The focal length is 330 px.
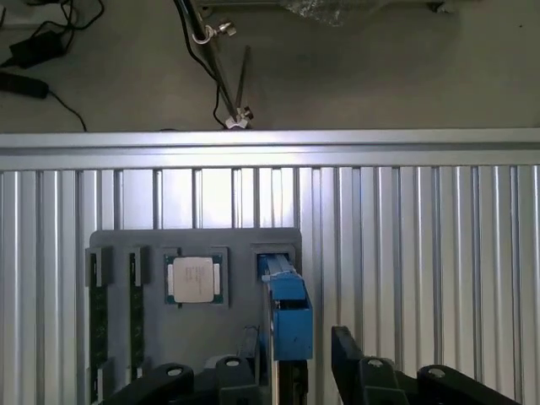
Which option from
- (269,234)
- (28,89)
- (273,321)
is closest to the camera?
(273,321)

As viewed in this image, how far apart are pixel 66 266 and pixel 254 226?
0.625 ft

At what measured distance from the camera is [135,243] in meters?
0.321

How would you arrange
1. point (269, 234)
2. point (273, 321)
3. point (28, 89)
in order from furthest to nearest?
point (28, 89)
point (269, 234)
point (273, 321)

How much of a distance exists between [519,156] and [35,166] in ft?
1.602

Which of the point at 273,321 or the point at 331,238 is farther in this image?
the point at 331,238

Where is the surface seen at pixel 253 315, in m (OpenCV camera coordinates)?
(-0.015, 0.106, 0.320)

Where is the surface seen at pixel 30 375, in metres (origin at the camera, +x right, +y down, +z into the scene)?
(-0.235, 0.167, 0.324)

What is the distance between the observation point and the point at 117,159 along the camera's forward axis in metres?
0.329

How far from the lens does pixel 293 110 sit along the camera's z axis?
1.184 meters

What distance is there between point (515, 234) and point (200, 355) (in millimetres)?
337

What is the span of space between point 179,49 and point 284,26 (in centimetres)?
39.2

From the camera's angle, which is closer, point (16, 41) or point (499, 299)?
point (499, 299)

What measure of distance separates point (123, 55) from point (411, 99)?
1053 millimetres

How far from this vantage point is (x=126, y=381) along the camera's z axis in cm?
31.4

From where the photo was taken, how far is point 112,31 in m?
1.193

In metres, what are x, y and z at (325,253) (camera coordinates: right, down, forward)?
(0.055, 0.047, 0.328)

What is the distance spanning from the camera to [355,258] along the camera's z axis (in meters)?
0.330

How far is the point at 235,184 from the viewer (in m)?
0.331

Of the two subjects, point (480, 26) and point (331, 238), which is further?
point (480, 26)

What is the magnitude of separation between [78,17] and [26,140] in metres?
1.156

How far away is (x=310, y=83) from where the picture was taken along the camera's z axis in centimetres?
119.0

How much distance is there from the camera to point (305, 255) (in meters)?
0.328
